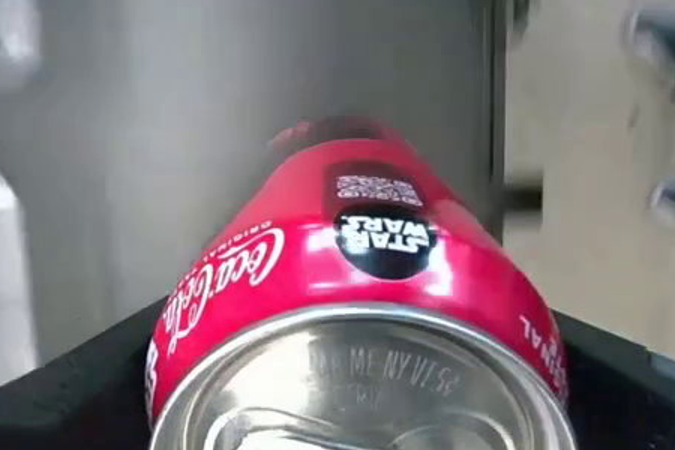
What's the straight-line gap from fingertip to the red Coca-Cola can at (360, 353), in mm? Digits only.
58
